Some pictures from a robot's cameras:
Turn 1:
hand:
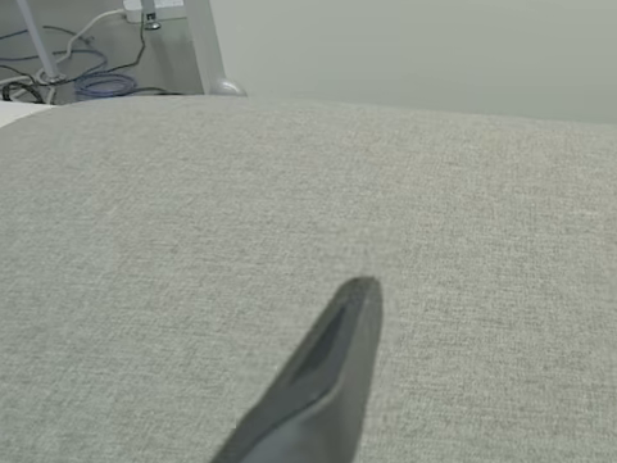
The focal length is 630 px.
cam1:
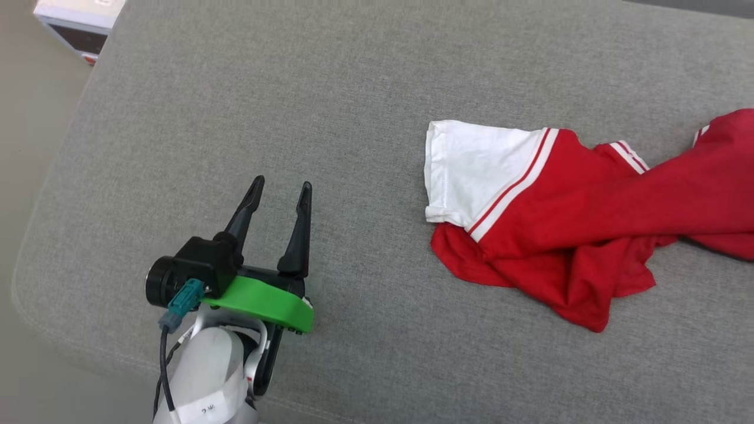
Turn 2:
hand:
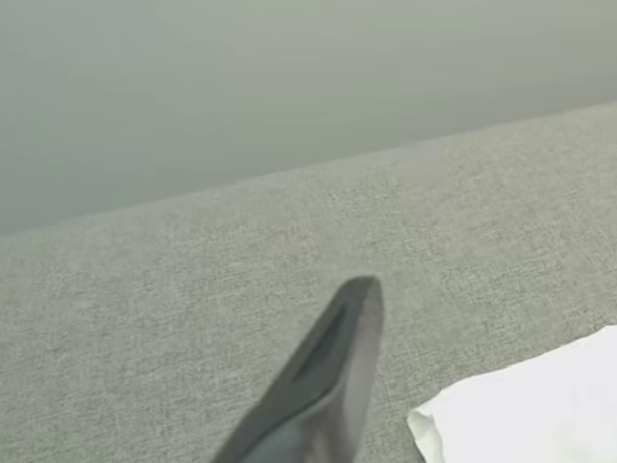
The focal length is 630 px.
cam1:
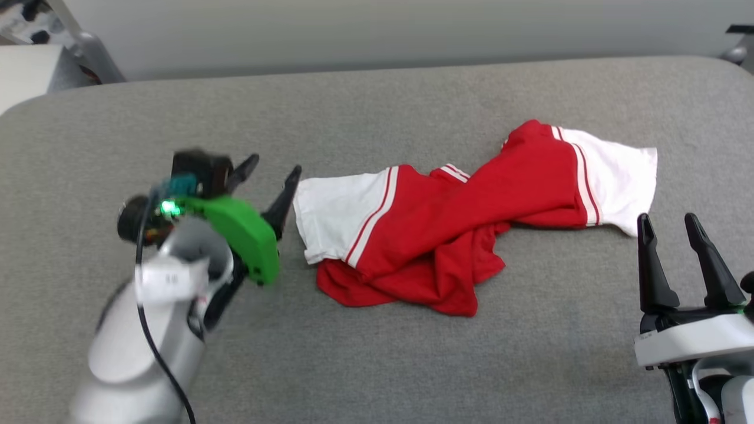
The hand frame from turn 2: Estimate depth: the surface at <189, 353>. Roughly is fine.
Somewhere near 284 mm.
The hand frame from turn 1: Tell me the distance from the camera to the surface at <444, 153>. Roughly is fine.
The camera is 338 mm from the surface at <444, 153>.
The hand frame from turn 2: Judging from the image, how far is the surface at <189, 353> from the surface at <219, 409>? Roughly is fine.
Looks like 34 mm.
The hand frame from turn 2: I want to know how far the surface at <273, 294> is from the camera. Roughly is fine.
The surface at <273, 294> sits about 300 mm away.
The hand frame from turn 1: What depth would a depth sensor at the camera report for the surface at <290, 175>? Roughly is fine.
It's about 333 mm away.
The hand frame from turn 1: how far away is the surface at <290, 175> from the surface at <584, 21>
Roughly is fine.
roughly 368 mm
